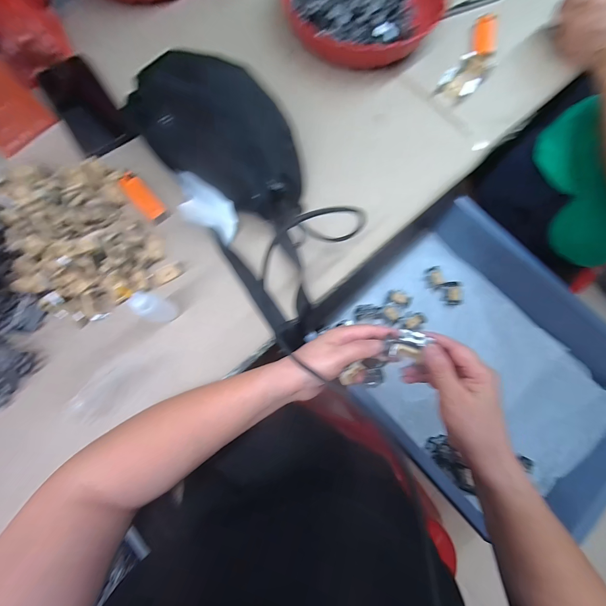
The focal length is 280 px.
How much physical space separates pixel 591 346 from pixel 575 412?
133 mm

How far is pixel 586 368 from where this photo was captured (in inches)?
21.73

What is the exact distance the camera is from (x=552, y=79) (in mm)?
476

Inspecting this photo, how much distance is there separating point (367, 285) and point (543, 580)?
481 mm

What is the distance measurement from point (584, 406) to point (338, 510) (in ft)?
1.706

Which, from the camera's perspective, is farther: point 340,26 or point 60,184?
point 340,26

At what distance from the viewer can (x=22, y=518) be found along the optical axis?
0.692ft

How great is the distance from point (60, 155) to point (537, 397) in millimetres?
941

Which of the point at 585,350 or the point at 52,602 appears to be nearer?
the point at 52,602

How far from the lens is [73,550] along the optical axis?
0.200 m

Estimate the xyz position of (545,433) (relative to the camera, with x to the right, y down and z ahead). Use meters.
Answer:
(0.481, 0.260, 0.551)

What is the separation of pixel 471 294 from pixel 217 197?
552 mm

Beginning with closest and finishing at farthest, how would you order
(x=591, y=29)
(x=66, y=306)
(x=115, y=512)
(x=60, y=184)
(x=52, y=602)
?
(x=52, y=602)
(x=115, y=512)
(x=66, y=306)
(x=60, y=184)
(x=591, y=29)

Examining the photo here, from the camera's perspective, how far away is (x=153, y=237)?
1.167ft

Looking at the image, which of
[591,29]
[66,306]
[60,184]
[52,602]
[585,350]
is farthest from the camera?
[585,350]

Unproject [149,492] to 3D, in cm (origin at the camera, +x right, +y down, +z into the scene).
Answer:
(-13.9, 17.3, 25.0)

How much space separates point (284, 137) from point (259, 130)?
36 mm

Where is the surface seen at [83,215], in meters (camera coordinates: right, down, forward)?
(-0.267, -0.105, 0.338)

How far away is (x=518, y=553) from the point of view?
0.807 ft

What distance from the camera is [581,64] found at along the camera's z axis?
1.426 ft

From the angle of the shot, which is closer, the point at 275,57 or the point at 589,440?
the point at 275,57

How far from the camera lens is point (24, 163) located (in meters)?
0.364

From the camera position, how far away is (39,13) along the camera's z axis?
1.301 feet
